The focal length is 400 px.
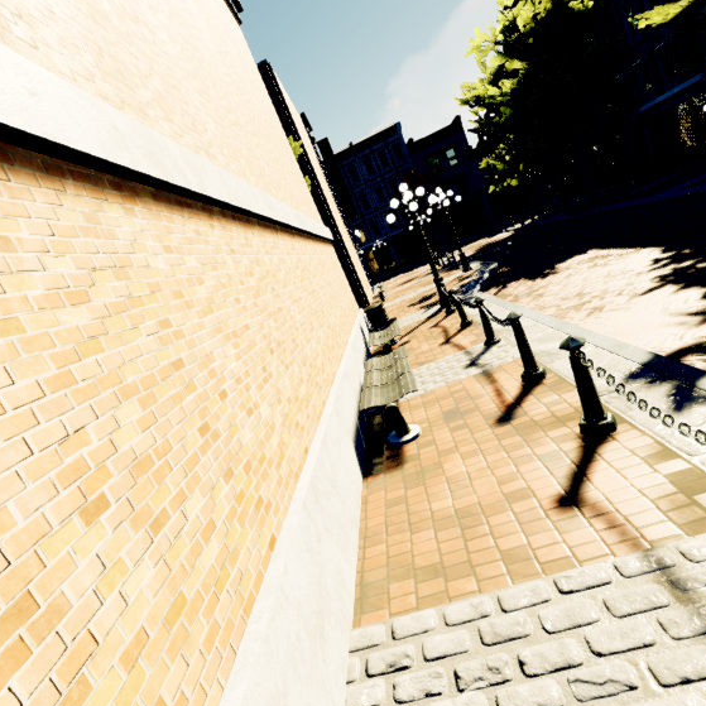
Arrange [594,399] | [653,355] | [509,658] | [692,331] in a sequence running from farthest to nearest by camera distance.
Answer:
[692,331], [653,355], [594,399], [509,658]

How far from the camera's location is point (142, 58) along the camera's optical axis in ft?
10.8

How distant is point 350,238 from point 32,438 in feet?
86.3

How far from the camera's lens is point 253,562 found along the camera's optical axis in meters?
2.07

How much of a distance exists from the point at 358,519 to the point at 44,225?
10.6 feet

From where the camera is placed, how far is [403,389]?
4924 millimetres

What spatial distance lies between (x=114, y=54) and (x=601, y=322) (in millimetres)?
6711

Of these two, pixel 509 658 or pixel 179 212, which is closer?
pixel 509 658

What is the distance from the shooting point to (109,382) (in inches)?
62.8

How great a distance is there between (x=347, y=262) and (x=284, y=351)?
16.1 m

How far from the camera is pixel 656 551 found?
2.34 metres

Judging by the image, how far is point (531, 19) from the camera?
1770cm

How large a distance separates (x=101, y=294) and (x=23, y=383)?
615 mm

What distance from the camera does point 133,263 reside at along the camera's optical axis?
2065mm

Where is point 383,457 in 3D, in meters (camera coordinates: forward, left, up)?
(4.76, -0.35, -1.24)

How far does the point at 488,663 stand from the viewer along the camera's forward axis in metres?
2.11

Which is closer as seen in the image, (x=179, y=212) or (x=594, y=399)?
(x=179, y=212)

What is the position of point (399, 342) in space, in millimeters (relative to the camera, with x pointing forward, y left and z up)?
(10106, -1143, 241)

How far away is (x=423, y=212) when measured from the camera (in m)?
38.8

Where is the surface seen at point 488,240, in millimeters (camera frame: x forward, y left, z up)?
(31371, -10282, 8576)

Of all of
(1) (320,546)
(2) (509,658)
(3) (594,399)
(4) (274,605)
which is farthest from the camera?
(3) (594,399)

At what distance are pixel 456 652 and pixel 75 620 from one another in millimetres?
1966

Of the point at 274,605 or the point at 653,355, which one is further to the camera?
the point at 653,355
